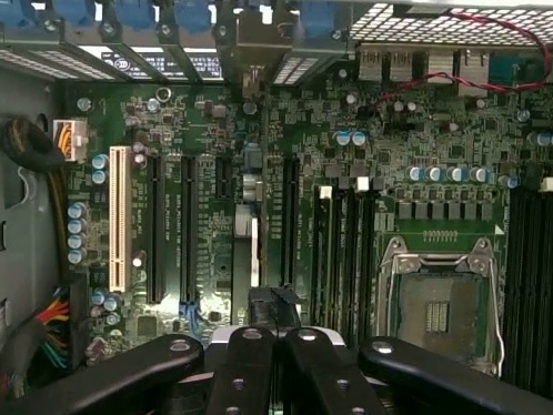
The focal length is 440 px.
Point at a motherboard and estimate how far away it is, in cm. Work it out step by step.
Position in the image: (352, 200)
Endpoints: (68, 212), (509, 218)
Size in the image = sqrt((509 - 68)^2 + (218 - 212)^2) = 441 px
Physical size: about 27.2 cm
Distance = focal length * physical size / size in the image = 440 * 27.2 / 441 = 27.1 cm
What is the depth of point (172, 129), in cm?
26.6
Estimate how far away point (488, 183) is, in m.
0.272
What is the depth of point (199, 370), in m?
0.096
